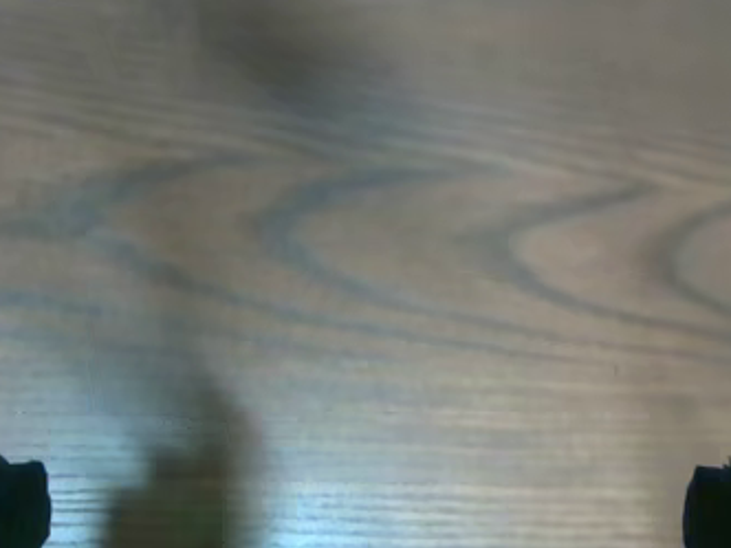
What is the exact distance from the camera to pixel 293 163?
344 millimetres

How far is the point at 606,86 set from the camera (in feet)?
1.26

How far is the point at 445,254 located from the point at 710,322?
0.15m

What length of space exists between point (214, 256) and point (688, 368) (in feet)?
0.82

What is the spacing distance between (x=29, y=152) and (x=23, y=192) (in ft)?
0.06

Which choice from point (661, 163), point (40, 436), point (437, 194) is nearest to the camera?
point (40, 436)

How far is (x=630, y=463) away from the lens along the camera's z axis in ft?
1.18

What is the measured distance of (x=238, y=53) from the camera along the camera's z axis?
346mm

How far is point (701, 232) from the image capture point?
15.20 inches

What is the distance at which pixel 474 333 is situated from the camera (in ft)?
1.16

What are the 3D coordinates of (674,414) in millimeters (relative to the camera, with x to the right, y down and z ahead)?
(160, 73, 369)

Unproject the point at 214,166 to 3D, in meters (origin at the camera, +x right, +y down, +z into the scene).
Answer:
(-0.071, -0.051, 0.337)

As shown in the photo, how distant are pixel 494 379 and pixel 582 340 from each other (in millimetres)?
52

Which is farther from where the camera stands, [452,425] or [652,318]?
[652,318]

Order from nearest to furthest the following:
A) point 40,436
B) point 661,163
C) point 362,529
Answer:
point 40,436 < point 362,529 < point 661,163

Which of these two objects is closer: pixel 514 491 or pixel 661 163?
pixel 514 491

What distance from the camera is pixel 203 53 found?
1.122 ft

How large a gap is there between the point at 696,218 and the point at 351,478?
0.23 metres

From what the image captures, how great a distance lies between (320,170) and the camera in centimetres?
34.7

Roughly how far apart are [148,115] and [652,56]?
0.27 m

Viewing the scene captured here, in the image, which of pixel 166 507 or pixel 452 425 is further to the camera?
pixel 452 425

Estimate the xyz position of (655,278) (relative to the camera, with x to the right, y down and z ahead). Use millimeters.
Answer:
(153, 2, 377)

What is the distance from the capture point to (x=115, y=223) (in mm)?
324
